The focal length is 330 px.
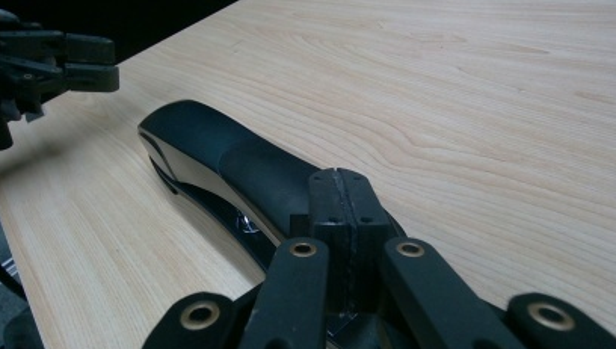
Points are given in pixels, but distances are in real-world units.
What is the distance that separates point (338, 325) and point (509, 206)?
123 mm

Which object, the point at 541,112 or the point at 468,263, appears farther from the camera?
the point at 541,112

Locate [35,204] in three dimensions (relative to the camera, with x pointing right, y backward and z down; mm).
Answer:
(-236, -281, 26)

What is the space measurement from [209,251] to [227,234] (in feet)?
0.050

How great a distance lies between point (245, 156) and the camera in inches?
7.39

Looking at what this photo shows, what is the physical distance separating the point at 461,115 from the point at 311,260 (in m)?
0.229

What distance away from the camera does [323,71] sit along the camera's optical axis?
342 millimetres

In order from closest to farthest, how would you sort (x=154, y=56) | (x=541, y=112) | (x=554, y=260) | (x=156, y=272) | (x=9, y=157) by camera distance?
(x=554, y=260) → (x=156, y=272) → (x=541, y=112) → (x=9, y=157) → (x=154, y=56)

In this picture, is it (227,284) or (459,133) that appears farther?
(459,133)

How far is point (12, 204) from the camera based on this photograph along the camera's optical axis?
28.7 centimetres

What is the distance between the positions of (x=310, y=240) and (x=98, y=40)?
1.186 feet

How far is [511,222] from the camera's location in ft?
0.598

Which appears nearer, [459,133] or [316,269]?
[316,269]

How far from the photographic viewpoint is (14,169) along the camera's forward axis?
0.330 m

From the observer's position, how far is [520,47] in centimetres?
30.1

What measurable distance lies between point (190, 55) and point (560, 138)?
0.427 m

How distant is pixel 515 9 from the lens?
0.353 meters

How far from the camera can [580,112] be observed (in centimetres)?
23.0

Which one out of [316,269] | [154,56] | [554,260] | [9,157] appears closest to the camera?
[316,269]

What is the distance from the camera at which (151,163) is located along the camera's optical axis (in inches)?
11.44

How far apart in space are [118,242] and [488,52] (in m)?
0.353

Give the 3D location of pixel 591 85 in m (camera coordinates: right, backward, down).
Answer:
(0.214, -0.247, -0.067)

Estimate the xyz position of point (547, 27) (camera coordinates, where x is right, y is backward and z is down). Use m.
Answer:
(0.232, -0.316, -0.142)
